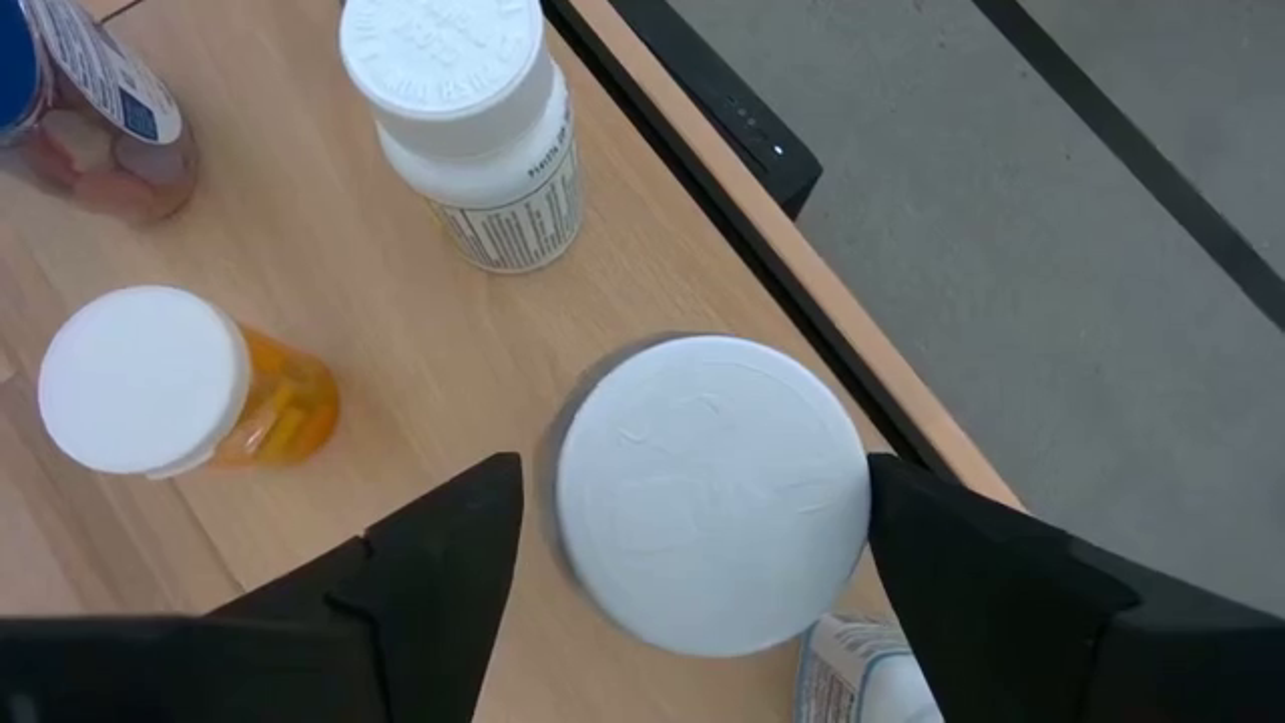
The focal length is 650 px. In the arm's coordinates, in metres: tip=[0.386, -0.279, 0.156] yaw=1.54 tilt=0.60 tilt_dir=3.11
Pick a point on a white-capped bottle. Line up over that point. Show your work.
White-capped bottle: pixel (452, 69)
Where the gripper would land: (699, 476)
Offset right in the picture ≈ -0.050 m
Offset up in the picture ≈ 0.086 m
Picture right, in the arm's axes = (cos(yaw), sin(yaw)) = (cos(1.54), sin(1.54)) = (0.031, 1.000)
Picture up, in the arm's axes = (-sin(yaw), cos(yaw)) = (-1.000, 0.031)
Move = offset right × picture right + offset up × picture up = -0.050 × (0.031, 1.000) + 0.086 × (-1.000, 0.031) = (-0.088, -0.047) m
Target = tip + move = (0.386, -0.279) + (-0.088, -0.047) = (0.298, -0.326) m
Distance to move = √((-0.088)² + (-0.047)²) = 0.100 m
Already lined up (within 0.02 m)? 0.100 ≥ 0.02, so no
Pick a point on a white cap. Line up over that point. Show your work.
White cap: pixel (145, 370)
Where the gripper would land: (699, 476)
Offset right in the picture ≈ -0.129 m
Offset up in the picture ≈ 0.028 m
Picture right, in the arm's axes = (cos(yaw), sin(yaw)) = (cos(1.54), sin(1.54)) = (0.031, 1.000)
Picture up, in the arm's axes = (-sin(yaw), cos(yaw)) = (-1.000, 0.031)
Move = offset right × picture right + offset up × picture up = -0.129 × (0.031, 1.000) + 0.028 × (-1.000, 0.031) = (-0.032, -0.128) m
Target = tip + move = (0.386, -0.279) + (-0.032, -0.128) = (0.354, -0.407) m
Distance to move = √((-0.032)² + (-0.128)²) = 0.132 m
Already lined up (within 0.02 m)? 0.132 ≥ 0.02, so no
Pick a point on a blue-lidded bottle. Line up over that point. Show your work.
Blue-lidded bottle: pixel (95, 129)
Where the gripper would land: (699, 476)
Offset right in the picture ≈ -0.158 m
Offset up in the picture ≈ 0.096 m
Picture right, in the arm's axes = (cos(yaw), sin(yaw)) = (cos(1.54), sin(1.54)) = (0.031, 1.000)
Picture up, in the arm's axes = (-sin(yaw), cos(yaw)) = (-1.000, 0.031)
Move = offset right × picture right + offset up × picture up = -0.158 × (0.031, 1.000) + 0.096 × (-1.000, 0.031) = (-0.101, -0.155) m
Target = tip + move = (0.386, -0.279) + (-0.101, -0.155) = (0.285, -0.434) m
Distance to move = √((-0.101)² + (-0.155)²) = 0.185 m
Already lined up (within 0.02 m)? 0.185 ≥ 0.02, so no
